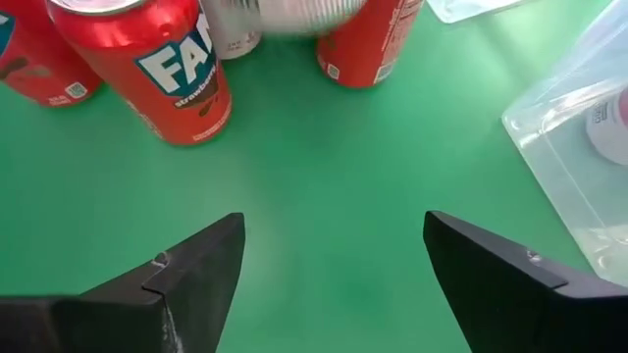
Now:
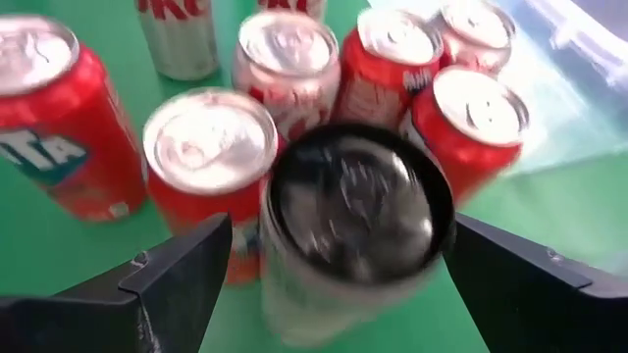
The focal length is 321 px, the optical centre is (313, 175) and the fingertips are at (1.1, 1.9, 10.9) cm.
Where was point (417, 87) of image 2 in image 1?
out of view
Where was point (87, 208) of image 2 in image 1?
[43, 90]
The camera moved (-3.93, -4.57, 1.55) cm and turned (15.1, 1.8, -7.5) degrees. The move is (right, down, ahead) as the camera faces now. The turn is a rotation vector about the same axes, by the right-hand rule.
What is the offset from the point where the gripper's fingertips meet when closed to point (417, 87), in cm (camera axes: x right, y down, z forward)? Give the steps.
Match in image 1: out of view, so can't triangulate
Depth ~ 19.4 cm
Right of the camera = (x - centre x) * depth / focal length = (417 - 313) * 19.4 / 321 = 6.3 cm
Down from the camera = (y - centre y) * depth / focal length = (87 - 175) * 19.4 / 321 = -5.3 cm
Offset = (right, down, depth) - fingertips = (6.3, -5.3, 19.4) - (1.1, 1.9, 10.9) = (5.2, -7.2, 8.5) cm
Is that point where the fingertips would close? no
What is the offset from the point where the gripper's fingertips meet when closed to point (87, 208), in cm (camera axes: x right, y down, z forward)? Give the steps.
Match in image 1: (43, 90)
Lens distortion: small
With the camera's turn undone = (43, 90) rotated by (-15.1, -1.8, 7.5) degrees = (47, 141)
Shift in y = 141 - 208 = -67 px
Pixels from centre = 141 - 175 = -34 px
Depth = (focal length * move down - pixels from centre * move ahead) / shift = (321 * (-4.57) - (-34) * 1.55) / (-67) = (-1466.97 - (-52.7)) / (-67) = -1414.27 / (-67) = 21.1 cm
Right of the camera ~ -15.0 cm
Down from the camera ~ 2.2 cm
Offset = (right, down, depth) - fingertips = (-15.0, 2.2, 21.1) - (1.1, 1.9, 10.9) = (-16.1, 0.3, 10.2) cm
Is that point where the fingertips would close? no
